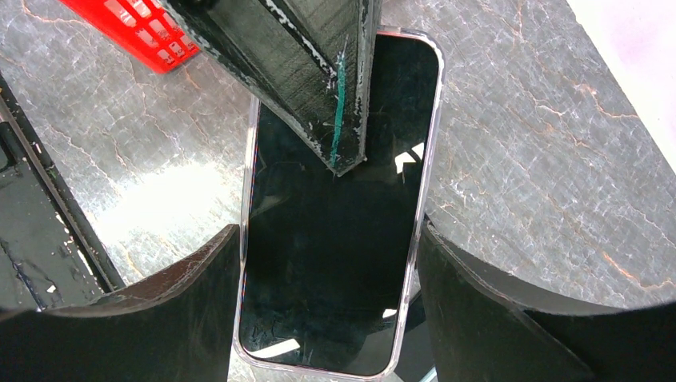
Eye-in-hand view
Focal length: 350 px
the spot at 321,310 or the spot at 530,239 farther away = the spot at 530,239
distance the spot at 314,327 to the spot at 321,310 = 0.8 cm
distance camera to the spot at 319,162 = 13.8 cm
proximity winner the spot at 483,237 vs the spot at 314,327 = the spot at 314,327
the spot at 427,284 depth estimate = 12.8 cm
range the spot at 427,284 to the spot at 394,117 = 6.5 cm
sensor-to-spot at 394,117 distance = 13.6 cm
